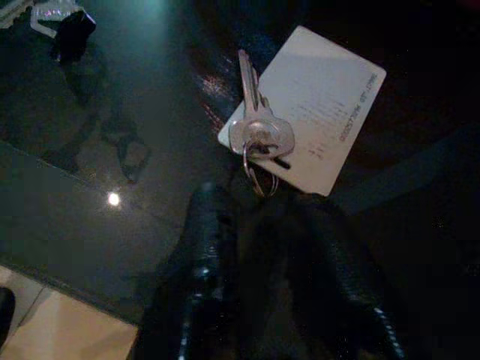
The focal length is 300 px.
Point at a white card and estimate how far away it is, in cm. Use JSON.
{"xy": [319, 86], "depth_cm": 14.9}
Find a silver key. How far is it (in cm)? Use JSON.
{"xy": [260, 129], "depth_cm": 12.7}
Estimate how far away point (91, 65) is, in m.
0.13
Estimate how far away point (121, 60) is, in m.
0.14
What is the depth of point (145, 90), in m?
0.13
